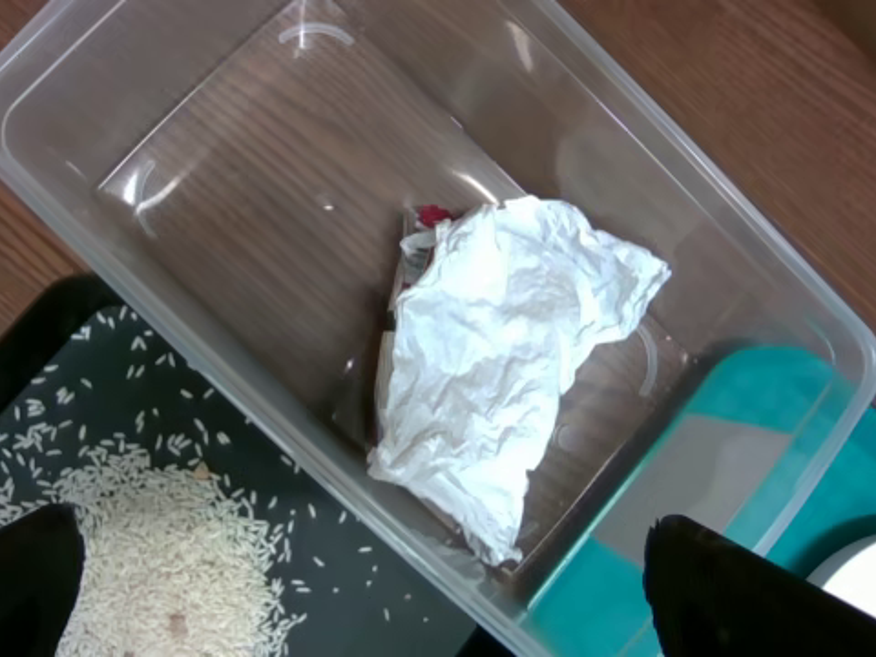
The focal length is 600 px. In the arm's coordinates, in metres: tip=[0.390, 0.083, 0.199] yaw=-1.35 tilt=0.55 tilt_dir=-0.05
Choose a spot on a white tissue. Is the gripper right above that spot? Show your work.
White tissue: pixel (533, 291)
Where the gripper would land: (311, 448)
Error right in the image ≈ 0.106 m
Error up in the image ≈ 0.064 m
Image right, in the arm's axes = (cos(yaw), sin(yaw)) = (cos(-1.35), sin(-1.35)) = (0.219, -0.976)
Image up, in the arm's axes = (-sin(yaw), cos(yaw)) = (0.976, 0.219)
Move = error right * image right + error up * image up = 0.106 * (0.219, -0.976) + 0.064 * (0.976, 0.219) = (0.086, -0.089) m
Goal = tip + move = (0.390, 0.083) + (0.086, -0.089) = (0.476, -0.006) m
Length of the move = sqrt(0.086^2 + (-0.089)^2) = 0.124 m
Lined up (within 0.02 m)? 0.124 >= 0.02, so no
